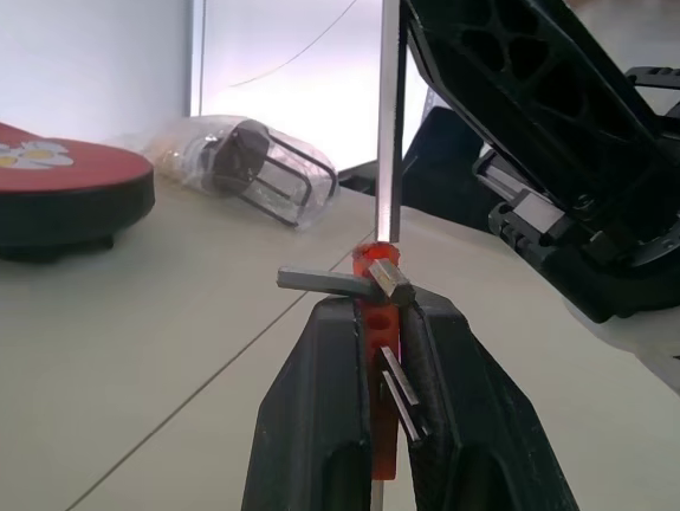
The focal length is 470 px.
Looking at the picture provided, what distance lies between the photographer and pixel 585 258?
0.340 feet

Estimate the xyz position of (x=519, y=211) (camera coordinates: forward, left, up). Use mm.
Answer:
(113, -43, 11)

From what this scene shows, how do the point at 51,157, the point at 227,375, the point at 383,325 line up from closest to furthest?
the point at 383,325
the point at 227,375
the point at 51,157

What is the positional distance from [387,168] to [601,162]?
0.039 m

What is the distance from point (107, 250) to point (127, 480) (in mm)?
280

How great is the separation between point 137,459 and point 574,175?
10.08 inches

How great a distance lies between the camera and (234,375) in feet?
1.060

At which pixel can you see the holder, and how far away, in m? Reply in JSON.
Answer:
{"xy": [376, 335], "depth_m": 0.084}

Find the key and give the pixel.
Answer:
(388, 110)

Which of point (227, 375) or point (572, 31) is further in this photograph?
point (227, 375)

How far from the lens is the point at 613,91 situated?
0.079 m

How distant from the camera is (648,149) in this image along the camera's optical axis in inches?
3.31

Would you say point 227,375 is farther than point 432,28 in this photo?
Yes

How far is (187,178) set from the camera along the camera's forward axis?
2.035ft

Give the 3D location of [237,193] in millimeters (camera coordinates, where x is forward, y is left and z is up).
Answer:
(624, 137, 83)

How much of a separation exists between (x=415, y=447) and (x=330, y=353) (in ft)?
0.059

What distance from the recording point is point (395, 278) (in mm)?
88

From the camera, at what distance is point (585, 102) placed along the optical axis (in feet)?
0.264

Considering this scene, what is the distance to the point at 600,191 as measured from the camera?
0.091 m
